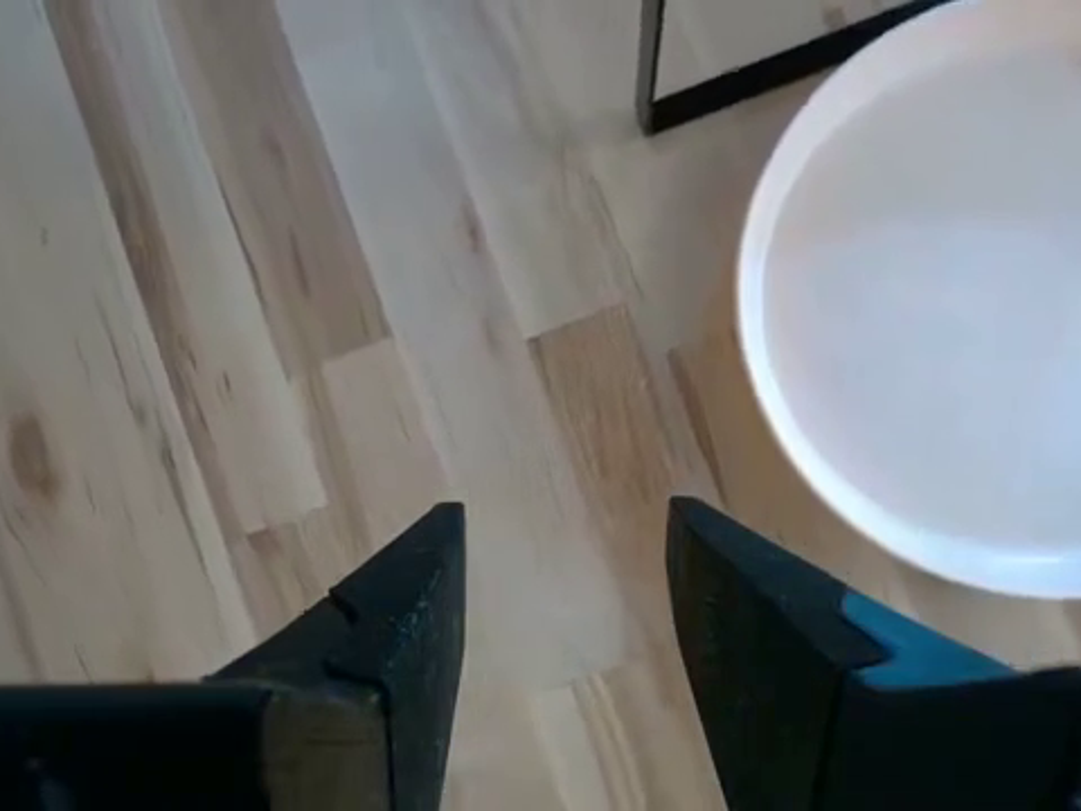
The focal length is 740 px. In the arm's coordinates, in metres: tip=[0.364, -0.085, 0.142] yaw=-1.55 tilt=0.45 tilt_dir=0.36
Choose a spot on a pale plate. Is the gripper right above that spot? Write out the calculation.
Pale plate: at (994, 305)
Where the gripper would land: (596, 485)
Error right in the image ≈ 0.131 m
Error up in the image ≈ 0.060 m
Image right, in the arm's axes = (cos(yaw), sin(yaw)) = (cos(-1.55), sin(-1.55)) = (0.021, -1.000)
Image up, in the arm's axes = (-sin(yaw), cos(yaw)) = (1.000, 0.021)
Move = error right × image right + error up × image up = 0.131 × (0.021, -1.000) + 0.060 × (1.000, 0.021) = (0.063, -0.130) m
New position = tip + move = (0.364, -0.085) + (0.063, -0.130) = (0.427, -0.215) m
Length of the move = √(0.063² + (-0.130)²) = 0.144 m
Lined up (within 0.02 m)? 0.144 ≥ 0.02, so no
